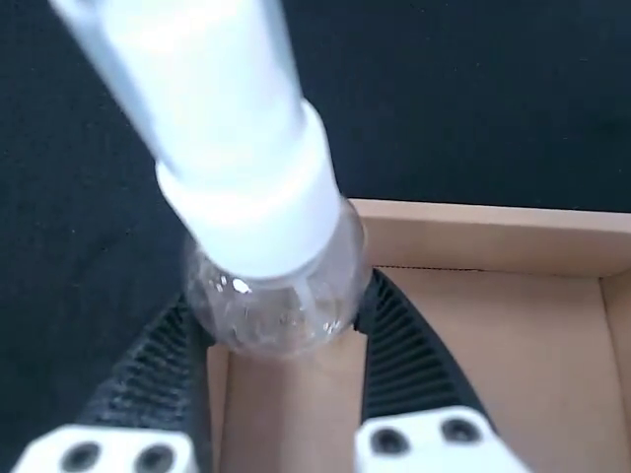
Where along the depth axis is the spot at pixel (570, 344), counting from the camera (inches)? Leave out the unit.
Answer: 7.1
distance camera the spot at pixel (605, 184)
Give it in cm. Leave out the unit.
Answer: 19.8
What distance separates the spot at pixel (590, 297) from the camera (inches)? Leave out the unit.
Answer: 7.3
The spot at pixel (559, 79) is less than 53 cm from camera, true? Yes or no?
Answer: yes
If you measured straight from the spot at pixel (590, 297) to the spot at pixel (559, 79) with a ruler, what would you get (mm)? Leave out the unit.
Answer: 105
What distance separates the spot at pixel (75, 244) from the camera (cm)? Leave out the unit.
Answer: 18.2
